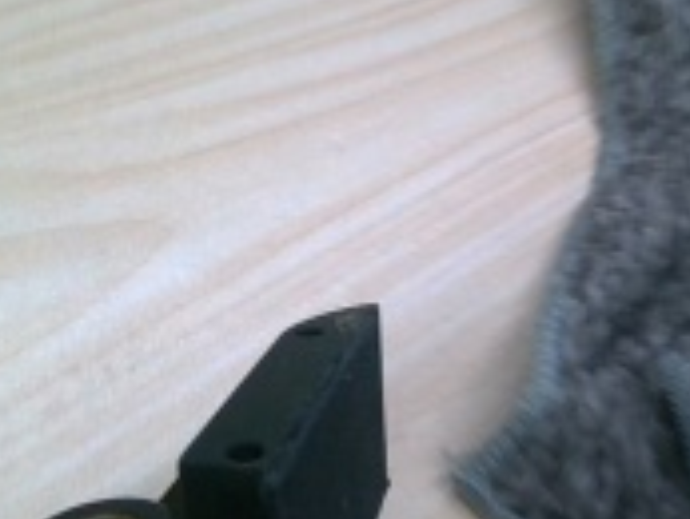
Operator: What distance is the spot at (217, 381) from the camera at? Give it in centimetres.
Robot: roughly 15.9 cm
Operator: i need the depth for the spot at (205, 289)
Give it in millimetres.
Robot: roughly 170 mm
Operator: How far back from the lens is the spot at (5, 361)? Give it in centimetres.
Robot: roughly 15.9 cm
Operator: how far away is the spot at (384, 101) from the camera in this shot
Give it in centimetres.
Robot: roughly 20.1 cm
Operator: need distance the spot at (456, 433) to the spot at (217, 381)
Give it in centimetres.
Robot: roughly 4.3 cm
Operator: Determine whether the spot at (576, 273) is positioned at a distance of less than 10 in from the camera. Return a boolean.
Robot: true
